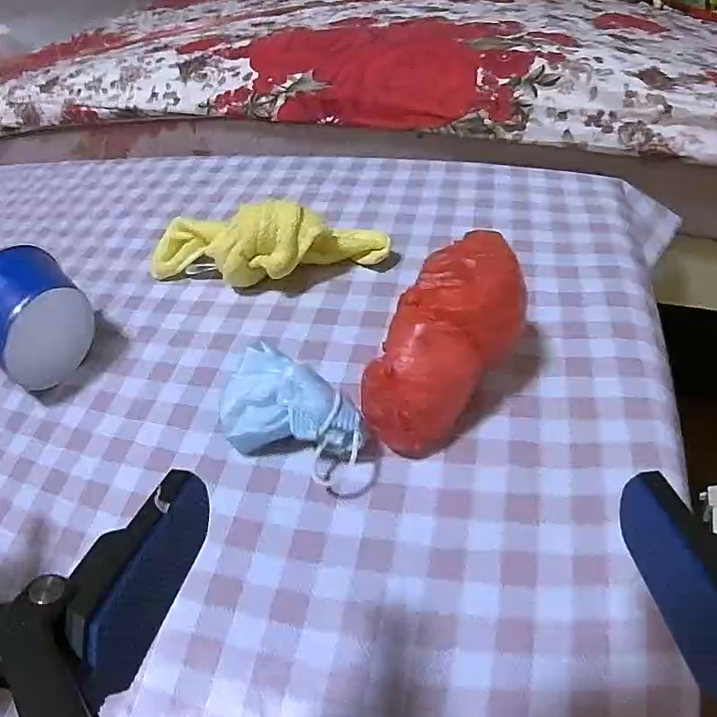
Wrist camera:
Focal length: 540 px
width of the red plastic bag located at (458, 319)?
A) 0.034m
B) 0.048m
Answer: B
What's the straight distance from the yellow cloth located at (276, 236) over to the blue face mask located at (276, 399)?
A) 0.079m
B) 0.126m
Answer: B
Which is farther out, the yellow cloth located at (276, 236) or the red plastic bag located at (458, 319)?
A) the yellow cloth
B) the red plastic bag
Answer: A
Tell me how long the red plastic bag located at (458, 319) is, end to end.
A) 0.063m
B) 0.167m
C) 0.102m
D) 0.271m
Answer: C
